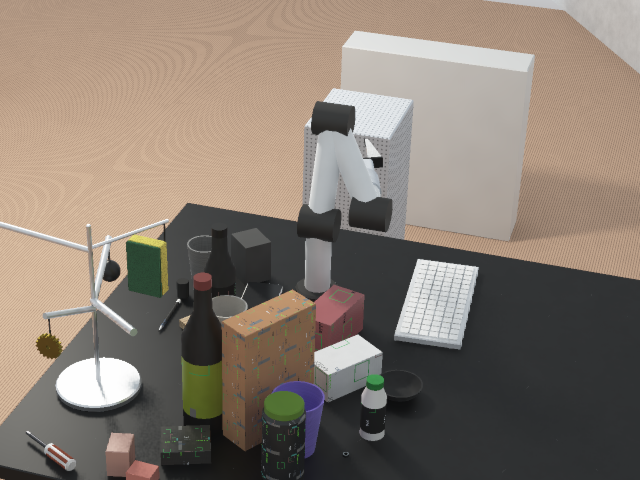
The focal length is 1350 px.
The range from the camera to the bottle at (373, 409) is 2.3 m.
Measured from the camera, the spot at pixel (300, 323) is 2.3 m away.
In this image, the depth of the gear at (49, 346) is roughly 2.3 m.
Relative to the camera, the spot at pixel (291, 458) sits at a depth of 2.2 m.
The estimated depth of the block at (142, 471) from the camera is 2.2 m.
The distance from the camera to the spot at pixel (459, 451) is 2.3 m.
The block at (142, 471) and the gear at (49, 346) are 0.3 m apart.
